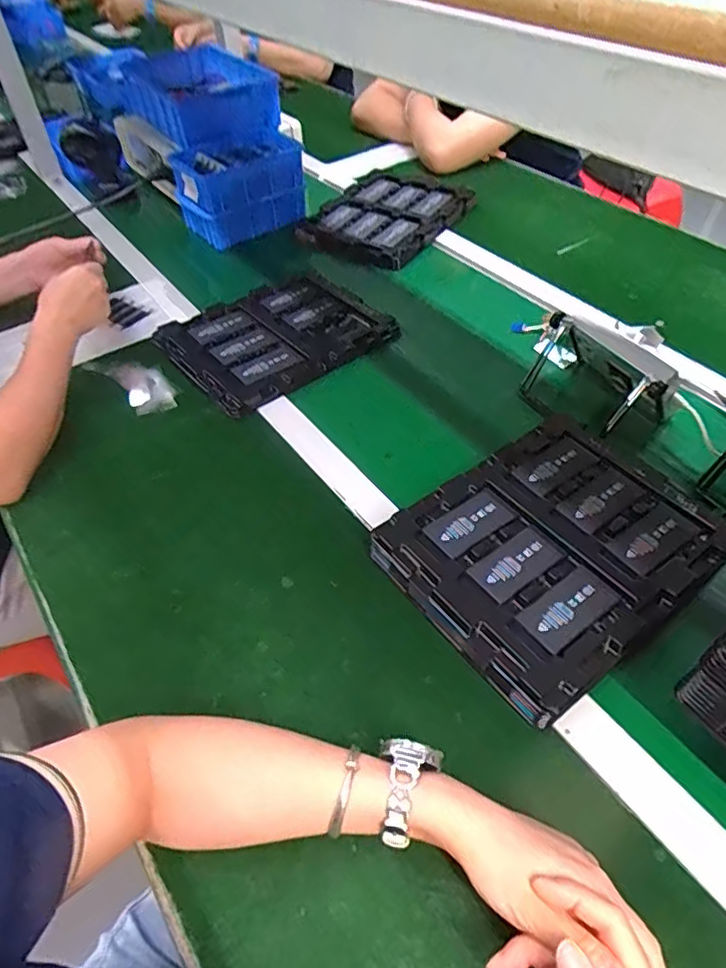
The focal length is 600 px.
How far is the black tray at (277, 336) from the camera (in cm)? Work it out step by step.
Opposite edges: (153, 340), (398, 326)
Actual size ≈ 33.8 cm
Apparent size = √((398 - 153)² + (340 - 326)²) = 245 px
Depth = focal length · actual size / apparent size = 600 · 33.8 / 245 = 82.8 cm
